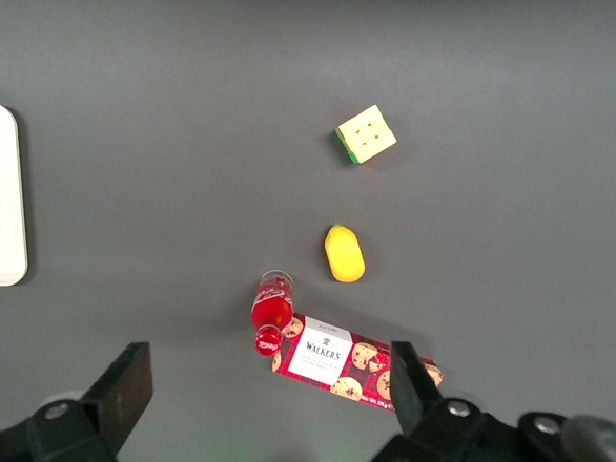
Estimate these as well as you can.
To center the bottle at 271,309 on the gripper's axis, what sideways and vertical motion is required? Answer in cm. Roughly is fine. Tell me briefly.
You'd move 2 centimetres left and 11 centimetres down.
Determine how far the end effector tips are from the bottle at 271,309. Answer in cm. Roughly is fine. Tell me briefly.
The gap is 33 centimetres.
